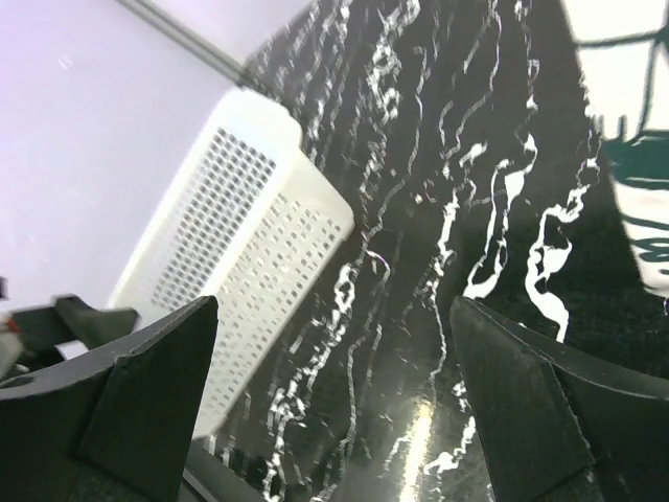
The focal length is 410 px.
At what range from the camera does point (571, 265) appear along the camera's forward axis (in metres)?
0.219

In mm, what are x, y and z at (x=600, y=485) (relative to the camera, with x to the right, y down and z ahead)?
(45, 39, 69)

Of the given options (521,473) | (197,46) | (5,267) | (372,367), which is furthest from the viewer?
(197,46)

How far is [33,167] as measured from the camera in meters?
0.685

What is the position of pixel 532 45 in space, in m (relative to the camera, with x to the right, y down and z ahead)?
(0.142, -0.154, 0.296)

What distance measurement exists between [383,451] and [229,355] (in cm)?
15.9

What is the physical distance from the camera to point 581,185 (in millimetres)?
230

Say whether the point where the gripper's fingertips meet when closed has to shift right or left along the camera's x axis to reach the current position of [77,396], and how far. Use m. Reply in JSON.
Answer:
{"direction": "left", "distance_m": 0.044}

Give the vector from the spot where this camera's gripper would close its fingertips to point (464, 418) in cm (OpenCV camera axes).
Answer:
(7.3, 7.3, 8.2)

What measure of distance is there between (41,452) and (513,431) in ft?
0.316

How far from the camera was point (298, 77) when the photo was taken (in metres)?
0.625

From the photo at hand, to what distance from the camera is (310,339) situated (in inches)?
14.24

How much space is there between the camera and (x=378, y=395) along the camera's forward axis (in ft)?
0.930

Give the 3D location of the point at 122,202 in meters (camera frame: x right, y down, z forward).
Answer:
(-0.409, -0.101, 0.770)

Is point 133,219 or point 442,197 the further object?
point 133,219

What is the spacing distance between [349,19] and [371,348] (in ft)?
1.557

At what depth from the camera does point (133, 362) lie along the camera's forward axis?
0.295 feet

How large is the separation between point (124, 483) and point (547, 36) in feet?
1.144

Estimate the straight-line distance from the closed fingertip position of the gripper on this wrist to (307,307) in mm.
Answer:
237

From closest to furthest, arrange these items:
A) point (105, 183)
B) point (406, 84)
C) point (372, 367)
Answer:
point (372, 367), point (406, 84), point (105, 183)

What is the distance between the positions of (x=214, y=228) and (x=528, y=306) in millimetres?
406

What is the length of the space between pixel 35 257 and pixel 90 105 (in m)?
0.292

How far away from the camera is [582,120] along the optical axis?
0.245m

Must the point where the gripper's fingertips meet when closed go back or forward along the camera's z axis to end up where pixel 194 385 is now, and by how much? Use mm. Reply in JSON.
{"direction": "back", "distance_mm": 23}

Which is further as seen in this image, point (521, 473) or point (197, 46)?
point (197, 46)

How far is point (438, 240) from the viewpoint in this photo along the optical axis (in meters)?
0.295

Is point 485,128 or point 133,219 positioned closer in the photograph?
point 485,128
